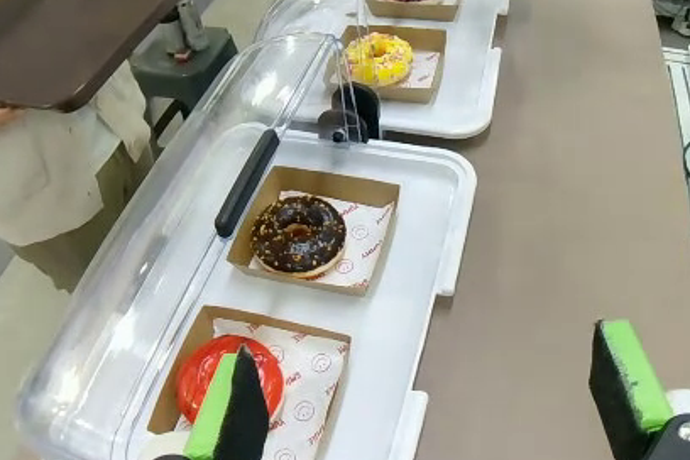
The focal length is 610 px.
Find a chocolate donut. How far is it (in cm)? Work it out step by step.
Location: (298, 235)
Endpoints: (256, 223), (342, 246)
Size in the image = √((342 - 256)² + (246 - 223)²) = 89 px
Physical size ≈ 9.0 cm
Depth = focal length · physical size / size in the image = 610 · 9.0 / 89 = 61.7 cm
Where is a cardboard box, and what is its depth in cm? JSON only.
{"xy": [359, 186], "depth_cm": 63.6}
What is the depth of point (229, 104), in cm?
49.9
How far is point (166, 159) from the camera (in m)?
0.469
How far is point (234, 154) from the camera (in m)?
0.450
